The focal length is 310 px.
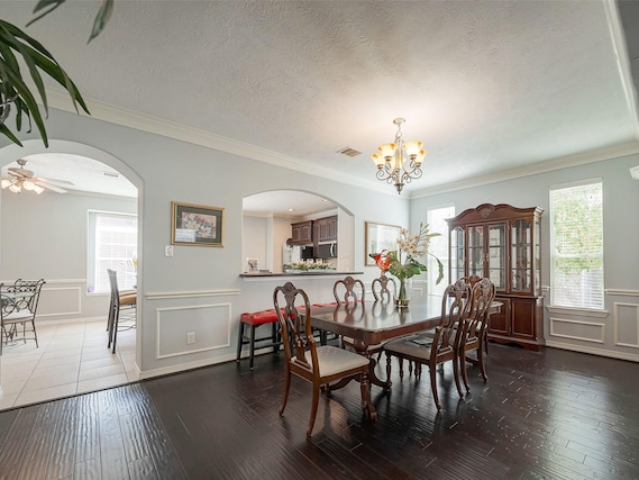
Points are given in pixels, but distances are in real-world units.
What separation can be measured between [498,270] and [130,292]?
5587mm

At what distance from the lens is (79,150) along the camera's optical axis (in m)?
3.11

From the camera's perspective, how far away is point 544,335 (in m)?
4.37

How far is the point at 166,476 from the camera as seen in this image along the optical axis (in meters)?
1.81

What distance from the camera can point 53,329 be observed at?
5.43 metres

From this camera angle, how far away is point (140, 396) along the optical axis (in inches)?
112

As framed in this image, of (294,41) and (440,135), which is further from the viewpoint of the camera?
(440,135)

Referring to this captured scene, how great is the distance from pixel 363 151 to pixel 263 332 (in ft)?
9.03

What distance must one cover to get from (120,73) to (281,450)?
10.0ft

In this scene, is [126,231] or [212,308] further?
[126,231]

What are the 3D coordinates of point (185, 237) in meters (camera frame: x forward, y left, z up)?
(3.55, 1.51, 0.03)

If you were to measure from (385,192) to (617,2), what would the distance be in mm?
4591

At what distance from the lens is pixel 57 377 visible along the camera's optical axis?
3.30 metres

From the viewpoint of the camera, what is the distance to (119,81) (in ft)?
8.67

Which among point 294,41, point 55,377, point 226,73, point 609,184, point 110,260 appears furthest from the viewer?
point 110,260

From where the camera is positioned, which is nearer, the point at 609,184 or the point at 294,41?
the point at 294,41

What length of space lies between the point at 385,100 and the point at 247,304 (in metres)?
2.86

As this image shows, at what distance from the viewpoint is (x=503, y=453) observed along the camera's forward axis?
76.7 inches

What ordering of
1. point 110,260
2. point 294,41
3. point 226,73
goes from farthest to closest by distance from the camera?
point 110,260 > point 226,73 > point 294,41

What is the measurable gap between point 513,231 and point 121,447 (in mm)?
5073

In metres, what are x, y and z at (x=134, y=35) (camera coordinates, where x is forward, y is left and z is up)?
(2.10, 1.23, 1.36)

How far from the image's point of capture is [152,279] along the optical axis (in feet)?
10.9

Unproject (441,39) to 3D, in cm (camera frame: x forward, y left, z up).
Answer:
(202, -82, 133)
